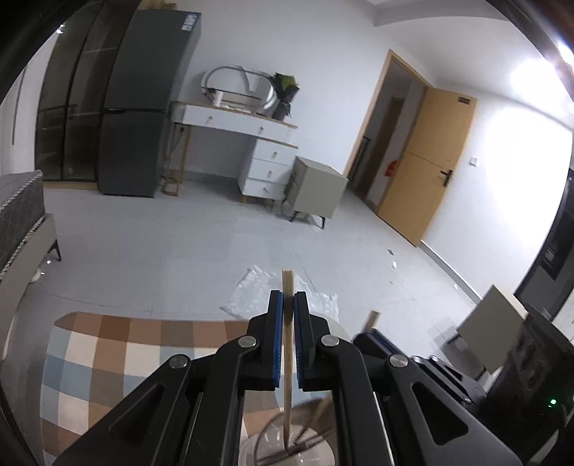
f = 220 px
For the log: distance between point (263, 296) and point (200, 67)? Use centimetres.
Approx. 186.5 centimetres
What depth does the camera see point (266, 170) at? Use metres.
Approx. 1.663 metres
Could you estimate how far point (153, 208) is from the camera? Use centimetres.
Approx. 131.4 centimetres
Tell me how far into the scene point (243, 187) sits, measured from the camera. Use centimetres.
Approx. 171.7 centimetres
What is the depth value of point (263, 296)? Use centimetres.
Approx. 98.3 centimetres
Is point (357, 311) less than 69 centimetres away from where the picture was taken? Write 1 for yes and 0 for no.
0
